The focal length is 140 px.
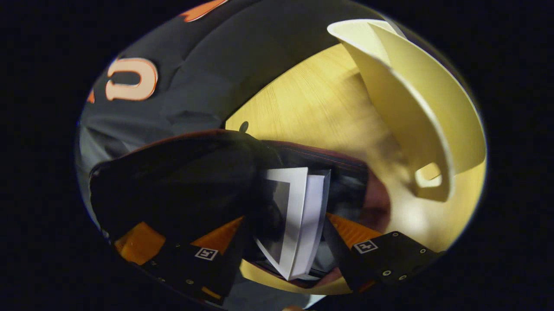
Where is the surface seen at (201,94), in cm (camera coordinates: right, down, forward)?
(-26.6, -25.6, 39.4)

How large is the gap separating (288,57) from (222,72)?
0.208 meters

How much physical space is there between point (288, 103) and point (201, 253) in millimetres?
396

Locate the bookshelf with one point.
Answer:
[415,99]

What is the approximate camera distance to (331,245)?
3.90 inches

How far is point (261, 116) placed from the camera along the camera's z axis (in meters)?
0.427

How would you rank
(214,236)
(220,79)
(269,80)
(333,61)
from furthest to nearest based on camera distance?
1. (269,80)
2. (220,79)
3. (333,61)
4. (214,236)

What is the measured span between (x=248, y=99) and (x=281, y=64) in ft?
0.681

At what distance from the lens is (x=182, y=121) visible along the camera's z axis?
1.673 ft

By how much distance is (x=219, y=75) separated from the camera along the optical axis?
33.3cm

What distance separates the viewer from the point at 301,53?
0.320 metres

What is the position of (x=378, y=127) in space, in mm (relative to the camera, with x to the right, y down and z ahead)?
(181, -64, 199)

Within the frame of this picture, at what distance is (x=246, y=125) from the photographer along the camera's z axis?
47.3 centimetres

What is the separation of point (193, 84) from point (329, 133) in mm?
438

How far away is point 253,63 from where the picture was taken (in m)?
0.323

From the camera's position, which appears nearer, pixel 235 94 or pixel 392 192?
pixel 392 192

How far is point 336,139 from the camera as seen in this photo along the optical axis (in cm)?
25.7

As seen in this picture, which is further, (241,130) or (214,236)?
(241,130)
